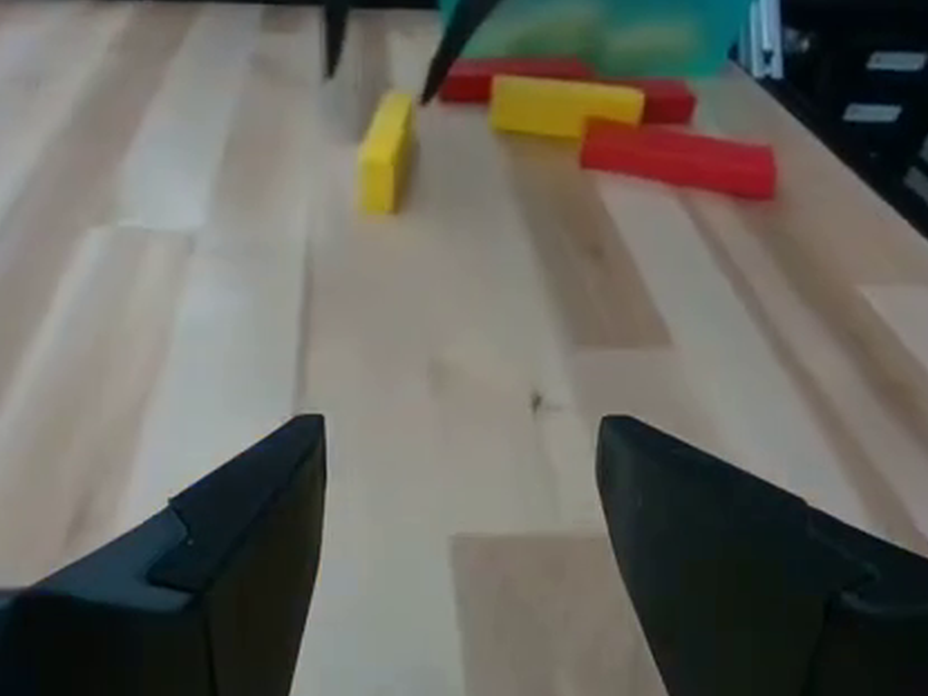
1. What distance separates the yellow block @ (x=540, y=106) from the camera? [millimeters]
369
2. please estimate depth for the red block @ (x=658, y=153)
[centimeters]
34.1
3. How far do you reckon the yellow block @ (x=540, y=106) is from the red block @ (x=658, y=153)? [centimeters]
6.6
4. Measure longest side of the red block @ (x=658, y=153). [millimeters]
87
